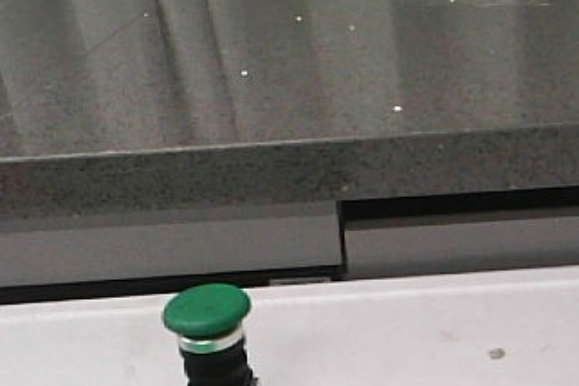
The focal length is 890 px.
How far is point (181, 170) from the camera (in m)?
0.524
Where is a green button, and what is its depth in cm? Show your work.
Pixel: (206, 311)
Edges: (165, 322), (247, 301)
Size in the image = sqrt((247 - 165)**2 + (322 - 301)**2) = 85 px
True size ~ 3.6 cm
Distance from the camera = focal length * true size / size in the image = 890 * 3.6 / 85 = 37.7 cm
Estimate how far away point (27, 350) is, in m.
0.517
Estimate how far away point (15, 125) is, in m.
0.584
